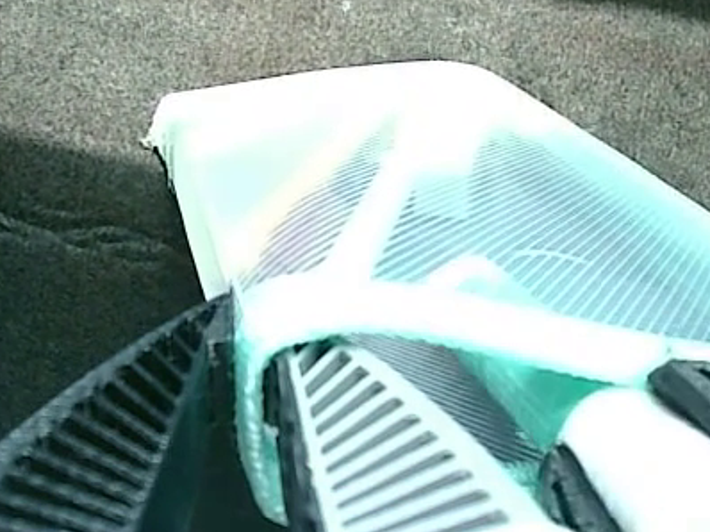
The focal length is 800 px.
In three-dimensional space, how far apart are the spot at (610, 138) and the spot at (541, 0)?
~4.3 cm
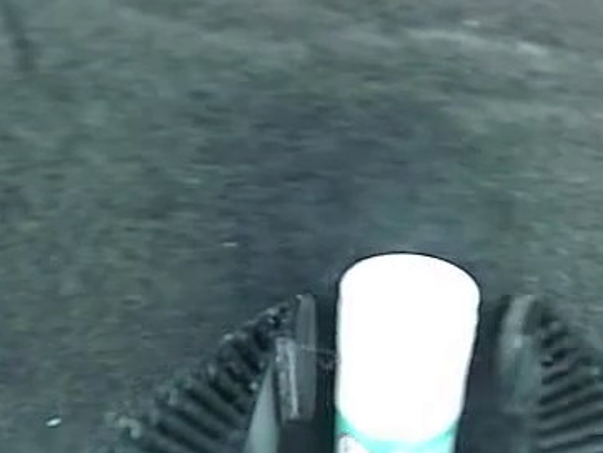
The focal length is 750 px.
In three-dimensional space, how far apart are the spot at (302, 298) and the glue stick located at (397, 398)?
~2.5 cm
